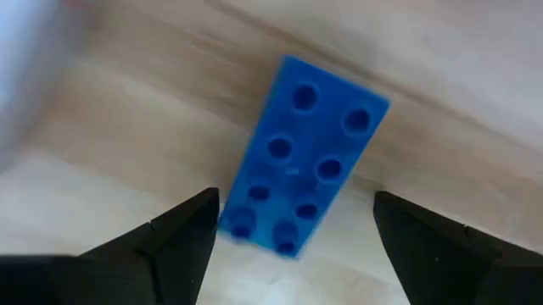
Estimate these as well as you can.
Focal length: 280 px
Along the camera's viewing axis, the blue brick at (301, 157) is 9 cm out.
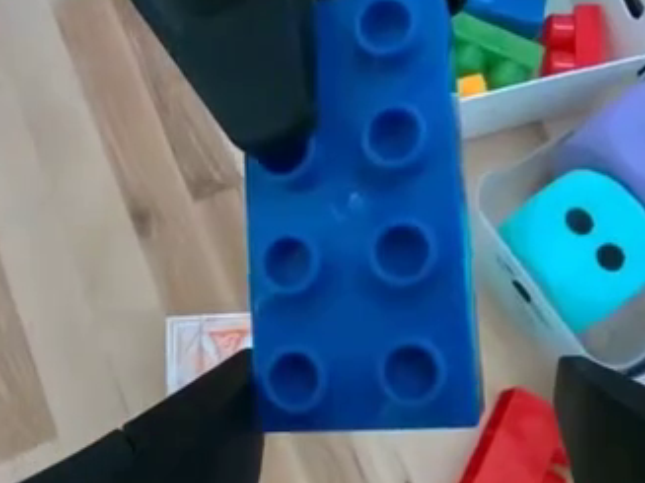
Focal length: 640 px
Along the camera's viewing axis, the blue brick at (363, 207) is 9 cm out.
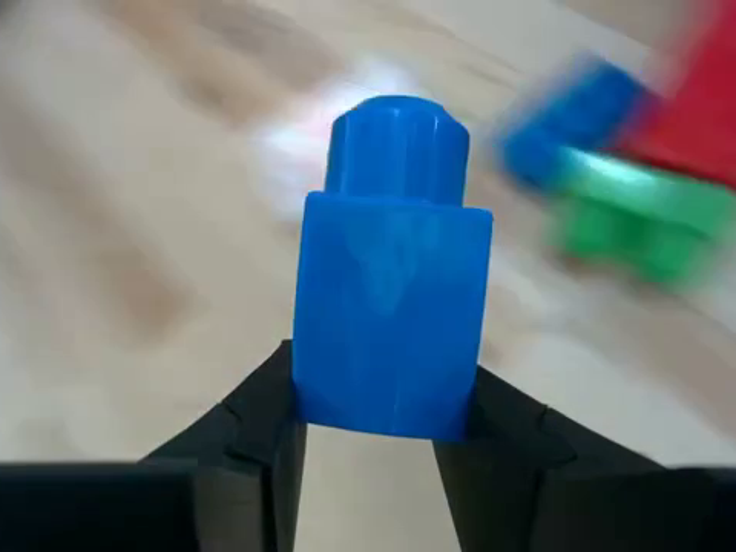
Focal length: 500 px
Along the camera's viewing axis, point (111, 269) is 31 cm out.
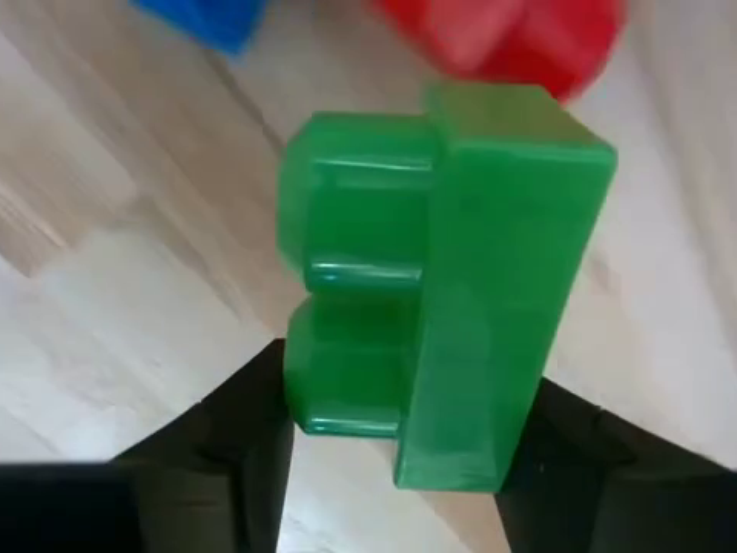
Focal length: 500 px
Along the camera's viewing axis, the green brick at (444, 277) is 6 cm out.
